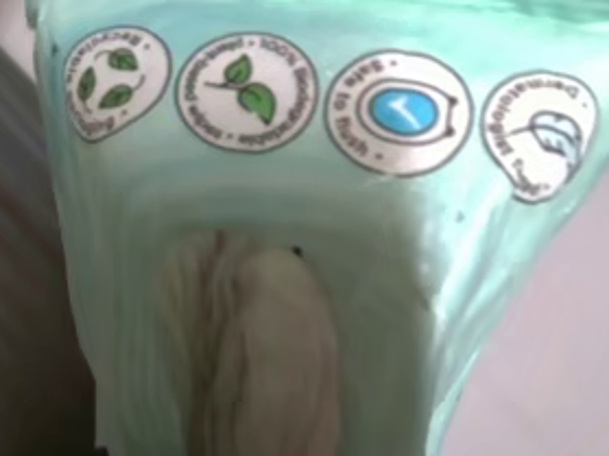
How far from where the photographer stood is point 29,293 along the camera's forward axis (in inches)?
13.52

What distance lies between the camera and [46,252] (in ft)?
1.075

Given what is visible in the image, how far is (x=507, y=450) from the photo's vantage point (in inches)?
25.64

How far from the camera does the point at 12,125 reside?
0.309 m

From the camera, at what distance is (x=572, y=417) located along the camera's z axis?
1.998ft

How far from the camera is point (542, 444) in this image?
2.077 feet

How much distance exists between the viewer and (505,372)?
61.8 centimetres
